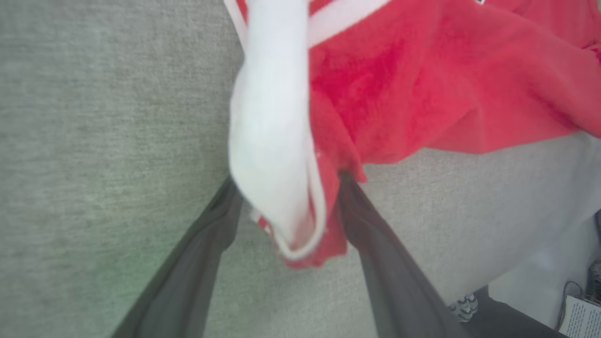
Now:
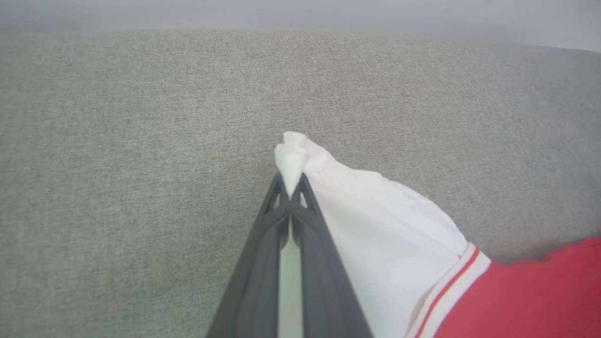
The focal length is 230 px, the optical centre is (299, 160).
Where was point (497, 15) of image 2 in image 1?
out of view
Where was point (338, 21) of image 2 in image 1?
out of view
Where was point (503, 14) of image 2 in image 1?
out of view
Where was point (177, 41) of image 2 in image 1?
out of view
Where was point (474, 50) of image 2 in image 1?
out of view
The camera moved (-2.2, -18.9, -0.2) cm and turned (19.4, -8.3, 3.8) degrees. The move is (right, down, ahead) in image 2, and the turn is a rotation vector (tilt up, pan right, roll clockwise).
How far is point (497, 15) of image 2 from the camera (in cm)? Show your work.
In image 1: out of view, so can't triangulate
Estimated depth: about 40.8 cm
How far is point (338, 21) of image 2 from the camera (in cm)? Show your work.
In image 1: out of view, so can't triangulate
Estimated depth: about 39.1 cm
